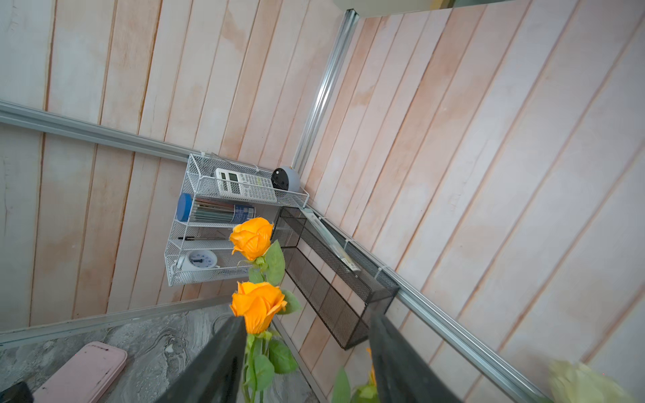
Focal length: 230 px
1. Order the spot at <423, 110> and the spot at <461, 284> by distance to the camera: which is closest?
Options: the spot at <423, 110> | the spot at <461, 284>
the spot at <461, 284>
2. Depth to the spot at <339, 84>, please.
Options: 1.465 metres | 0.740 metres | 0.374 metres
0.740 metres
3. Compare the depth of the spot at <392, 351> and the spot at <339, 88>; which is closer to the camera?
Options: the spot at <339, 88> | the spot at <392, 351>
the spot at <392, 351>
